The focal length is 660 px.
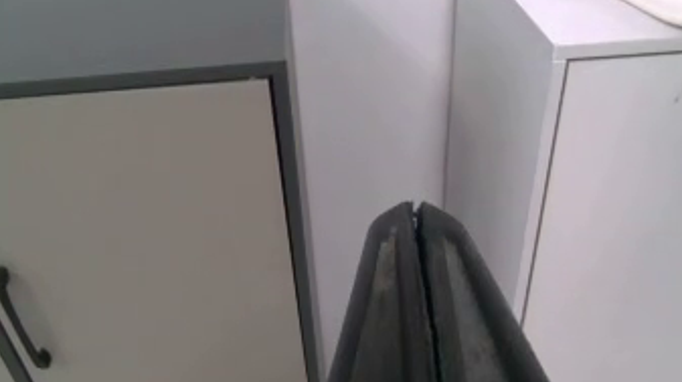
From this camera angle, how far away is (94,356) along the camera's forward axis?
0.498 meters

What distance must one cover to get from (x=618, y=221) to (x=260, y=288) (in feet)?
0.862

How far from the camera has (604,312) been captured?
523mm

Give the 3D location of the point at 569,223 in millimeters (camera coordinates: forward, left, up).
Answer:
(466, -164, -24)

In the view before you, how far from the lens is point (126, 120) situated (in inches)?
15.37

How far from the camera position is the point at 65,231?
16.95 inches

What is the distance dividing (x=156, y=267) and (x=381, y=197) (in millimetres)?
351

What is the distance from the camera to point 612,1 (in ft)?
1.483

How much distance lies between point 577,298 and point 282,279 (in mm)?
234

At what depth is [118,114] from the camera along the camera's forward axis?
38.8cm

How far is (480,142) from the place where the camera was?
0.572 meters

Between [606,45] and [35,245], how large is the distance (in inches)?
15.03

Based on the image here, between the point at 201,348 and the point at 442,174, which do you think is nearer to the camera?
the point at 201,348

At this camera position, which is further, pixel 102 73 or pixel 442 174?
pixel 442 174

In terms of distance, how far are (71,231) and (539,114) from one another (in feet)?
1.023

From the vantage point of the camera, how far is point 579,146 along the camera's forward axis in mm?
431

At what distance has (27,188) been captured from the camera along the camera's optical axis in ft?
1.344

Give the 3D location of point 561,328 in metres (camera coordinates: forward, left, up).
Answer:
(0.530, -0.183, -0.114)

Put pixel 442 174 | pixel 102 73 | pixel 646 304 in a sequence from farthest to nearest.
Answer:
pixel 442 174, pixel 646 304, pixel 102 73

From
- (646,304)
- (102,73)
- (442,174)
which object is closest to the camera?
(102,73)

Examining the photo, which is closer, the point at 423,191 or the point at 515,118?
the point at 515,118

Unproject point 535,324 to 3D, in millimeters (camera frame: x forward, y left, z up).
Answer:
(528, -160, -110)

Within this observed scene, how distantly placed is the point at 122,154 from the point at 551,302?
33.5cm
